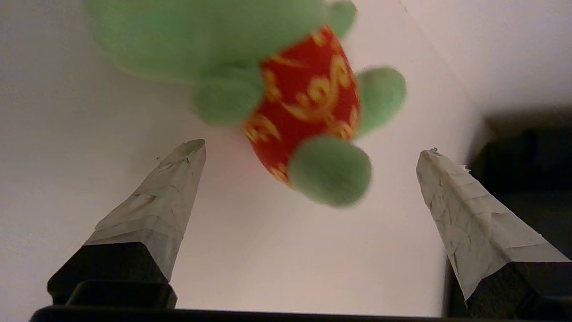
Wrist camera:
Distance from camera: which is greater, the spot at pixel 245,242 or the spot at pixel 291,78? -> the spot at pixel 245,242
which one closer to camera, the spot at pixel 534,125 or the spot at pixel 114,142? -> the spot at pixel 114,142
Which one is farther, camera-wise: the spot at pixel 48,225 or the spot at pixel 565,189? -> the spot at pixel 565,189
What depth would a depth sensor at the camera report for the spot at pixel 128,160? -> approximately 146 mm
